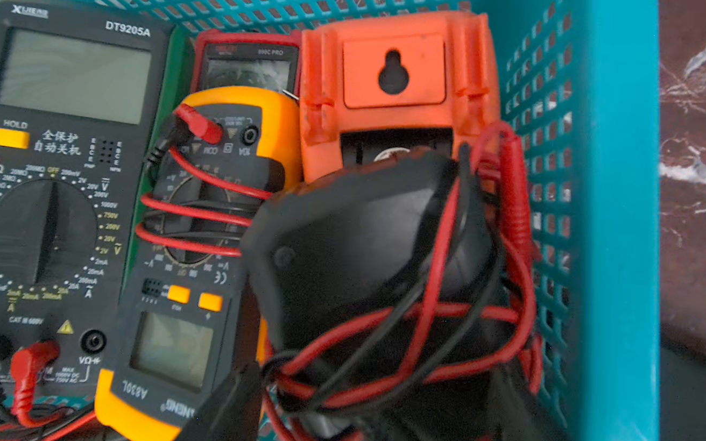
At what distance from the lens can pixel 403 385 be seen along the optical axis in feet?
0.296

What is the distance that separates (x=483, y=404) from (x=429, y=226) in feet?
0.153

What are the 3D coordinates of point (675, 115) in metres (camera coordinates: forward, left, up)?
(0.171, -0.162, 0.049)

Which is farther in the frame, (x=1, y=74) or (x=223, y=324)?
(x=1, y=74)

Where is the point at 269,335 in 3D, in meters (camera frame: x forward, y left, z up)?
(0.106, 0.023, -0.029)

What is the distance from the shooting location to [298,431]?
10.4cm

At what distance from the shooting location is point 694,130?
0.552 ft

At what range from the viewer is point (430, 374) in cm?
9.1

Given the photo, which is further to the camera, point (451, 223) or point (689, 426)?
point (689, 426)

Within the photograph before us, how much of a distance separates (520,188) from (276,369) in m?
0.082

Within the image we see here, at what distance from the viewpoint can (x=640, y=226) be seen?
0.308ft

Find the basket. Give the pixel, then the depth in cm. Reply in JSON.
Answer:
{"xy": [609, 82], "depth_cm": 9.4}

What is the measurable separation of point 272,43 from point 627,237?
185 mm

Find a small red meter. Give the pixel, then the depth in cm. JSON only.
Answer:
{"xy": [246, 65], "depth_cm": 20.5}

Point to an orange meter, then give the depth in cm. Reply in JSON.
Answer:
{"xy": [396, 82], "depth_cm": 13.7}

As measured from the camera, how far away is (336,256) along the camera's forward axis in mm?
96

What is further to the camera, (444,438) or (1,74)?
(1,74)

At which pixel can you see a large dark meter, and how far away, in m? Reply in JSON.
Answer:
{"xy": [51, 192], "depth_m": 0.170}

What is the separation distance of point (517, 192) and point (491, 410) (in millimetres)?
54

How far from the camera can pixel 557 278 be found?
0.119 metres

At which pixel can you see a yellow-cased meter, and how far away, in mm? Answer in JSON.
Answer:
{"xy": [196, 283], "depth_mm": 155}

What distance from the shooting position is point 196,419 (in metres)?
0.080
